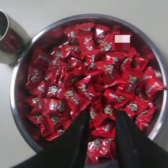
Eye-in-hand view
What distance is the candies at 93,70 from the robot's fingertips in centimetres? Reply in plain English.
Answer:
15.6 cm, roughly.
